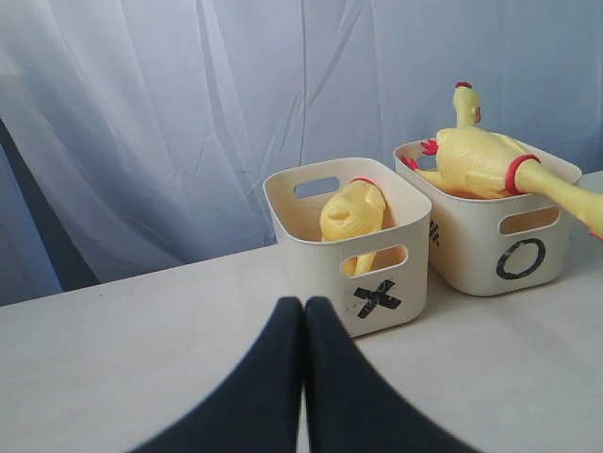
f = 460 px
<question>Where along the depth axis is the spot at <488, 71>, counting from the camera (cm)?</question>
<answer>88.3 centimeters</answer>
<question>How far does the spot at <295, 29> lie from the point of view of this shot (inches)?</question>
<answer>31.4 inches</answer>
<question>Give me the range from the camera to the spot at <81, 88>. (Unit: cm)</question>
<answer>80.6 centimeters</answer>
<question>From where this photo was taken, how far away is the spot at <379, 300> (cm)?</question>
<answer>53.9 centimeters</answer>
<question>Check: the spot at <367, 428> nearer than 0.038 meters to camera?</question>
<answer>No</answer>
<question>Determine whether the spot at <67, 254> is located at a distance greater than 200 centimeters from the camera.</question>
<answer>No</answer>
